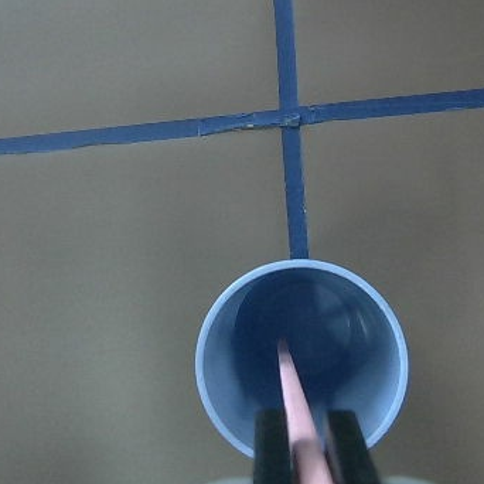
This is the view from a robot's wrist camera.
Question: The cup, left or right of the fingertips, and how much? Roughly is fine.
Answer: right by 3 centimetres

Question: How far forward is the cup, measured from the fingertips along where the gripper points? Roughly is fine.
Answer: ~18 centimetres

